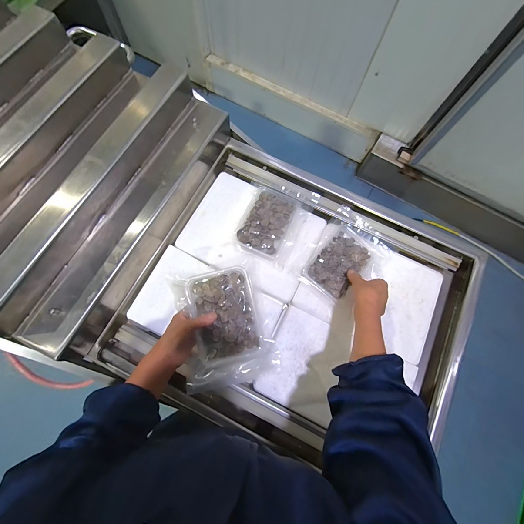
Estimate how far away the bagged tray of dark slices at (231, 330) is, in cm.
46.5
